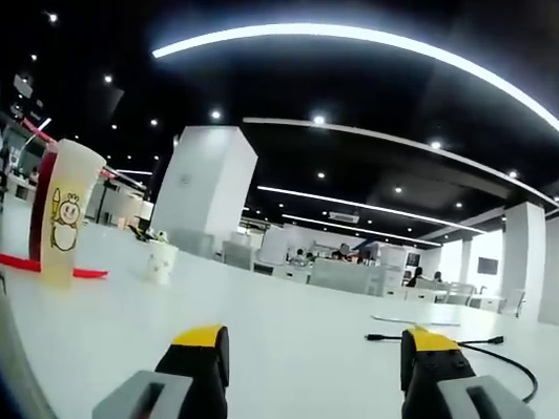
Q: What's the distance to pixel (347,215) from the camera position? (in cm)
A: Approximately 532.4 centimetres.
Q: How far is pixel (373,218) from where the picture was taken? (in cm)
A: Approximately 530.4 centimetres.
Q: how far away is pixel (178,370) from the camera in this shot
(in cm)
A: Approximately 6.9 centimetres.
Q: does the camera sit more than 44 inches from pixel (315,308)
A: Nope.
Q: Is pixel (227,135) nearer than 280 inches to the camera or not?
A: Yep.
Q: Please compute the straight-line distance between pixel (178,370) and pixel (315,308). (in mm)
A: Approximately 553 millimetres.
